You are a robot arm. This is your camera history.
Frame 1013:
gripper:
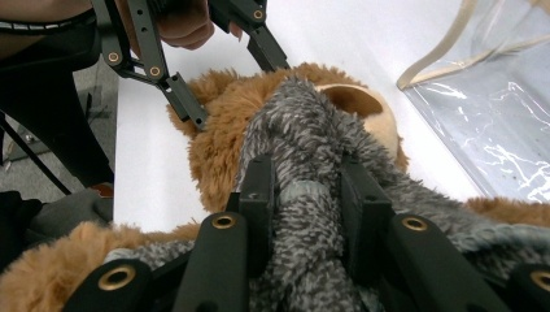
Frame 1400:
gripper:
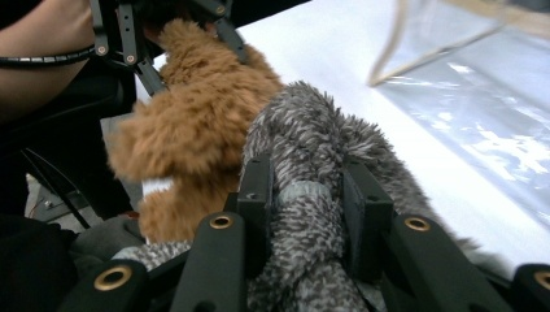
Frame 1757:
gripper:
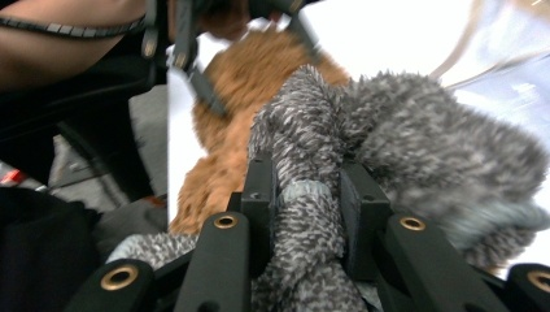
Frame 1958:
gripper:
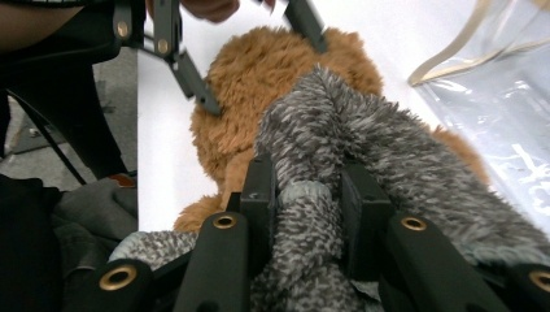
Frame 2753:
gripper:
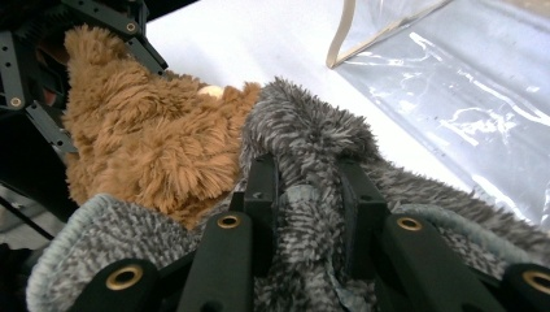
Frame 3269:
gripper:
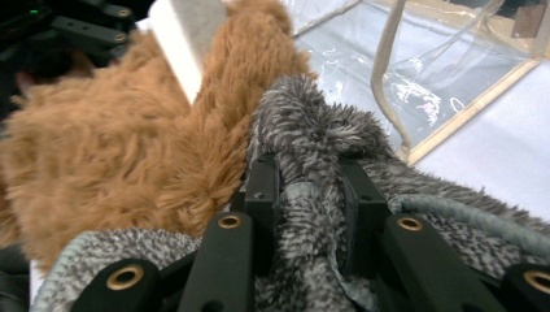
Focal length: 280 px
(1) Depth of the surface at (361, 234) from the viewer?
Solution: 2.9 inches
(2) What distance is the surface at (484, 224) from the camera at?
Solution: 3.0 inches
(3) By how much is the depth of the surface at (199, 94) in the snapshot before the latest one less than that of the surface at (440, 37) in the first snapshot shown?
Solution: 5.6 inches
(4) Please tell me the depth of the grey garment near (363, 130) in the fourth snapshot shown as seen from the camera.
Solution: 4.2 inches
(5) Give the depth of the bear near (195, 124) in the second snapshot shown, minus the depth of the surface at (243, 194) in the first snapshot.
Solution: 3.7 inches
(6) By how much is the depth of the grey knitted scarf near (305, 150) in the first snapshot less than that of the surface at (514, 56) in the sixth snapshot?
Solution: 7.6 inches
